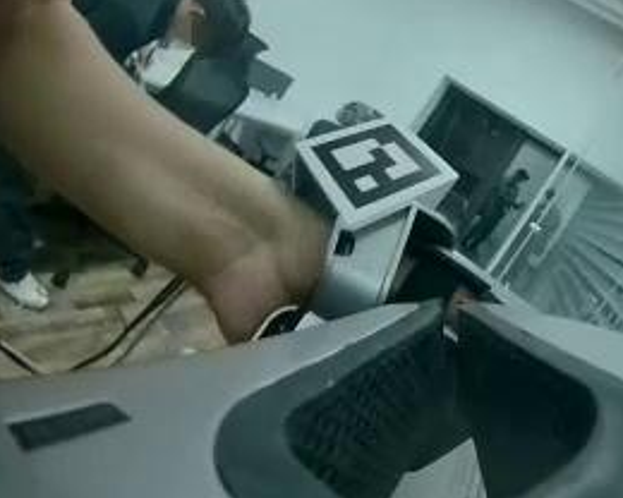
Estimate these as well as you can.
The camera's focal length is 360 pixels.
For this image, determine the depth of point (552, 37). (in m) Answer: Roughly 2.17 metres.
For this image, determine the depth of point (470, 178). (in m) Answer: Roughly 2.96 metres.
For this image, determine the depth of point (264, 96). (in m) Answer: Roughly 3.27 metres.
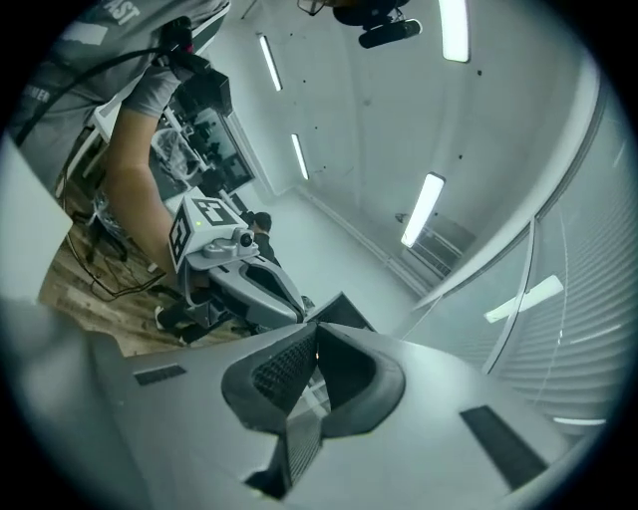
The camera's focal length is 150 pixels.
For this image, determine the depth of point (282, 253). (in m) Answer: Roughly 4.05 metres.
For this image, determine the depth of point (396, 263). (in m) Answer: Roughly 2.83 metres.
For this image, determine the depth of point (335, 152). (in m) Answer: Roughly 3.30 metres.
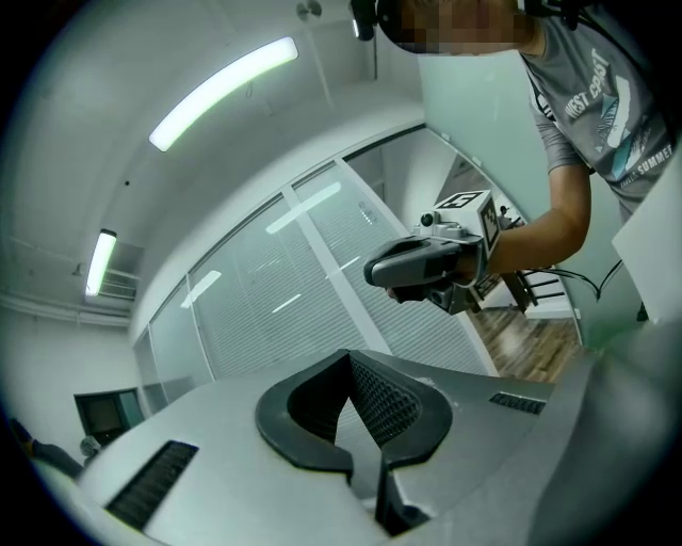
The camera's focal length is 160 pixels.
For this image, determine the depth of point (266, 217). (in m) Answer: Roughly 1.15 metres.
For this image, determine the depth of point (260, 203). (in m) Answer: Roughly 1.17 metres.
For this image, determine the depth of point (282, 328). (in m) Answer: Roughly 0.94 metres.
